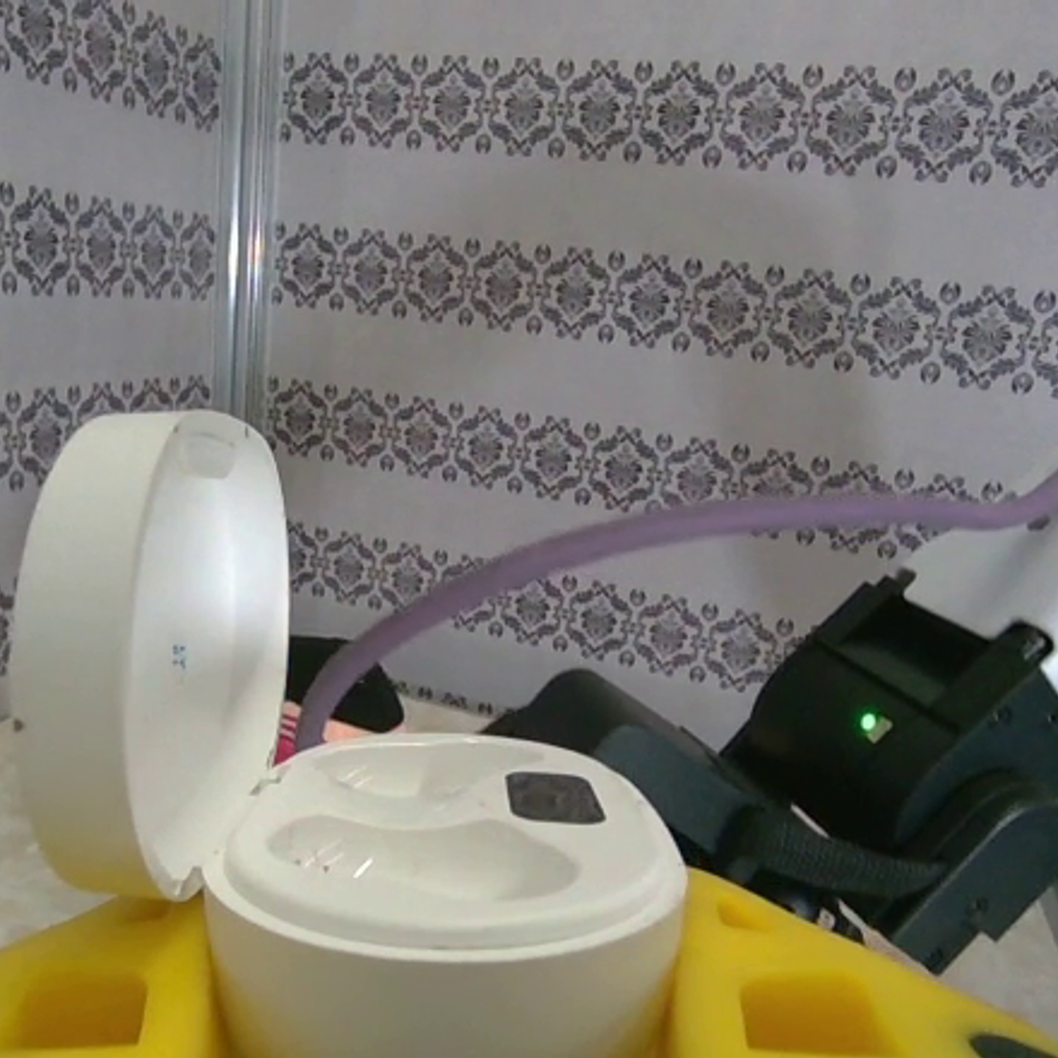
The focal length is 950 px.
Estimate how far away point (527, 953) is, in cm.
6.2
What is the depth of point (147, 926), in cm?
7.5
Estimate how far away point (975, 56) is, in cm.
62.4
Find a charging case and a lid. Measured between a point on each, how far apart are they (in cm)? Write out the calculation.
Charging case: at (446, 912), depth ≈ 6.5 cm
Lid: at (195, 527), depth ≈ 9.0 cm
Gap in the image plane ≈ 3.6 cm
Depth gap = 9.0 - 6.5 = 2.5 cm
Distance = sqrt(gap in the image plane^2 + depth gap^2) = sqrt(3.6^2 + 2.5^2) = 4.4 cm
